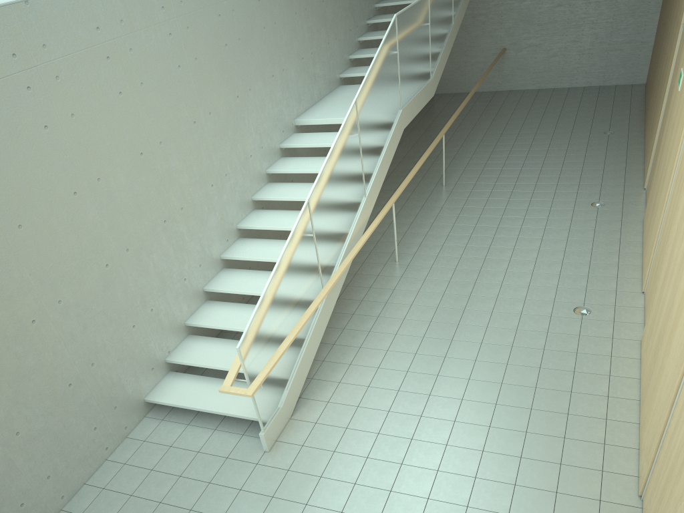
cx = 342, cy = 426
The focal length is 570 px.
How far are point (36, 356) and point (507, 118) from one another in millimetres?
10960

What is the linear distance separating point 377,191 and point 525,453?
3.90 m

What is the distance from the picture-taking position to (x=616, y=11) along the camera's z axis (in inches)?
461

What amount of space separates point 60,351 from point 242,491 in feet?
6.44

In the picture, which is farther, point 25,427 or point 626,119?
point 626,119

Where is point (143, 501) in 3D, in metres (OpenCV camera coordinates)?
(-1.77, 0.68, 5.07)

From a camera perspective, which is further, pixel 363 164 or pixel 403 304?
pixel 403 304

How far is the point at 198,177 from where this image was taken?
6.19 m

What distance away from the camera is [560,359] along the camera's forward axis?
19.0 ft

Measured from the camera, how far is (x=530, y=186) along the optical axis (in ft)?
29.7

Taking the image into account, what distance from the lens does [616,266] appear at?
6.96 meters

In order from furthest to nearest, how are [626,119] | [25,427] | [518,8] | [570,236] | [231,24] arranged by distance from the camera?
[518,8]
[626,119]
[570,236]
[231,24]
[25,427]

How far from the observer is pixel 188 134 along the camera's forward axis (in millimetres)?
5931

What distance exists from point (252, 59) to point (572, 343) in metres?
5.02

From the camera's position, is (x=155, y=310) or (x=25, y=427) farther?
(x=155, y=310)

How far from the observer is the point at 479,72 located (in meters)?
13.3

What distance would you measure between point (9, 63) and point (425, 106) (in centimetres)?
1124

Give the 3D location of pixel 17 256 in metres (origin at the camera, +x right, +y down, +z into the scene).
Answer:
(-2.49, -1.30, 4.35)

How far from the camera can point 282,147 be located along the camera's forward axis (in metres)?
7.64

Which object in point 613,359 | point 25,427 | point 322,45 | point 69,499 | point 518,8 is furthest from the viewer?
point 518,8

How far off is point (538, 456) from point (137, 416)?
156 inches

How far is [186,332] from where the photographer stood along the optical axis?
6.40 metres

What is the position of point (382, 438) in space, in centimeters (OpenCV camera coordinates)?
(38, 11, 527)
